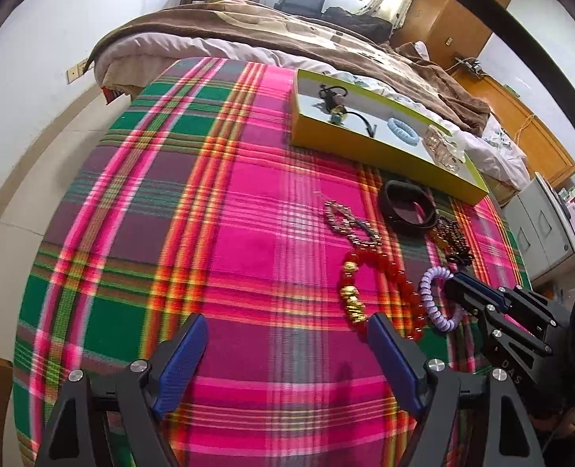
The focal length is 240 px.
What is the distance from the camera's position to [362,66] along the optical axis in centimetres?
74.2

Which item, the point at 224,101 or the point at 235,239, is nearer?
the point at 235,239

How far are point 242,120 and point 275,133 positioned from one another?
0.037m

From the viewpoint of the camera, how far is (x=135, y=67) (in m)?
0.474

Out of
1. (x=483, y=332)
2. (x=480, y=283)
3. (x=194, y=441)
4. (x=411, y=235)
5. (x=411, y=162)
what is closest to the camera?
(x=194, y=441)

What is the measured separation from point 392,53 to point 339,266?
2083 mm

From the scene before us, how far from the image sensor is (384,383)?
0.122m

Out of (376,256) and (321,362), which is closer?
(321,362)

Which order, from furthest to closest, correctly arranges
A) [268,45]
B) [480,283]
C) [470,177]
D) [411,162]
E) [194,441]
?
[268,45], [470,177], [411,162], [480,283], [194,441]

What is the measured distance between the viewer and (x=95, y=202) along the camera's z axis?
0.446ft

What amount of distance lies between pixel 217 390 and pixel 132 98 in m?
0.806

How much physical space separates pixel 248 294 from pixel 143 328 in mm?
64

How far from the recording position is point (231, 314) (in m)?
0.126

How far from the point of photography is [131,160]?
0.165 metres

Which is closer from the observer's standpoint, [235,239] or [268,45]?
[235,239]

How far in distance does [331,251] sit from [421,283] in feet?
0.262

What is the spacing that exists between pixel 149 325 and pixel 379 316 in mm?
118

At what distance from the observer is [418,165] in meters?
0.228

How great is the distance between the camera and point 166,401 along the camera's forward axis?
0.200 feet

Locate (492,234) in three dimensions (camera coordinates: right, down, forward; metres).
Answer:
(0.299, -0.005, 0.263)

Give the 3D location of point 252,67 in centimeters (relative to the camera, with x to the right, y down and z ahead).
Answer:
(-5.5, -26.7, 32.4)

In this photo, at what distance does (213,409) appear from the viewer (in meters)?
0.094

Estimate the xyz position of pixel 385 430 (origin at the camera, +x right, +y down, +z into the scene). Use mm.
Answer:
(60, 119, 104)
